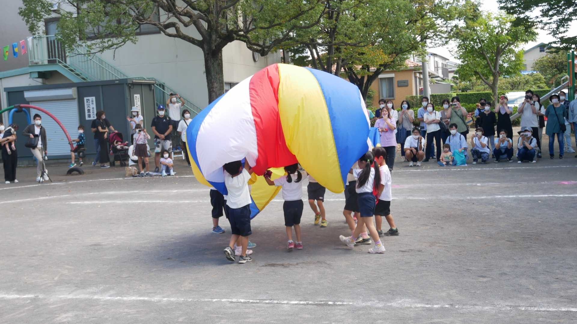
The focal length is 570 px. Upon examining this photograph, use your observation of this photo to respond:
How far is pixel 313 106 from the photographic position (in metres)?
7.30

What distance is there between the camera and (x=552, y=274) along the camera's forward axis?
614 cm

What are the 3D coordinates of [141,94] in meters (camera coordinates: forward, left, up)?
(22.59, 5.86, 2.67)

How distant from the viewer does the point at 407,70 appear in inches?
1983

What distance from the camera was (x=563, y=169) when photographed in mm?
14078

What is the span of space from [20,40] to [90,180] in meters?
17.7

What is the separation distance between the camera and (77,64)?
2555 cm

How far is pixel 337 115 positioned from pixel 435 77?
73743mm

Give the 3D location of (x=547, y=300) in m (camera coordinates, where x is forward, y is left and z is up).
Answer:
(5.39, -2.46, -1.31)

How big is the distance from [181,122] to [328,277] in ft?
38.4

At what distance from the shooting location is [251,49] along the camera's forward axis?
66.4ft

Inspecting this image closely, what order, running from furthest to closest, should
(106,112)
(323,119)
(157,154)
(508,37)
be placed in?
1. (508,37)
2. (106,112)
3. (157,154)
4. (323,119)

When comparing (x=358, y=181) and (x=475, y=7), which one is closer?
(x=358, y=181)

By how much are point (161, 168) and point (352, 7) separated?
29.5ft

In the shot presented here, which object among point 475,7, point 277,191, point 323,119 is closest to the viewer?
point 323,119

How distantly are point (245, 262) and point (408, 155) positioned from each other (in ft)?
34.0

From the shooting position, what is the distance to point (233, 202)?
7.28 meters

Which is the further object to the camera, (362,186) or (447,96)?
(447,96)

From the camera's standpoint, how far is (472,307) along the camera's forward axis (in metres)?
5.30

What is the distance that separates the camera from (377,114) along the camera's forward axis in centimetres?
1697

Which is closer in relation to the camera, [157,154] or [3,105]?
[157,154]

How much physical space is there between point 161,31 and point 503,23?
110 ft

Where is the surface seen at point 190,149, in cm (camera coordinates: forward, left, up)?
(766, 132, 16)
